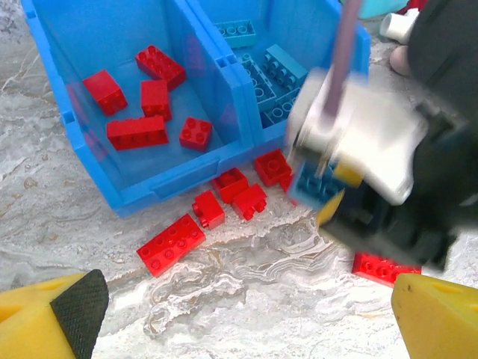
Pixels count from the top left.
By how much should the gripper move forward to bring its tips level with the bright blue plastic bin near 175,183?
Around 19.5 centimeters
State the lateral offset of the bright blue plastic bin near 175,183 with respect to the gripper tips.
Left by 7.1 centimeters
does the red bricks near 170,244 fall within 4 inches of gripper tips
No
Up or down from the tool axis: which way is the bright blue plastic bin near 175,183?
Down
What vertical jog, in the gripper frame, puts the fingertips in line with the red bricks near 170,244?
Down by 11.5 centimeters
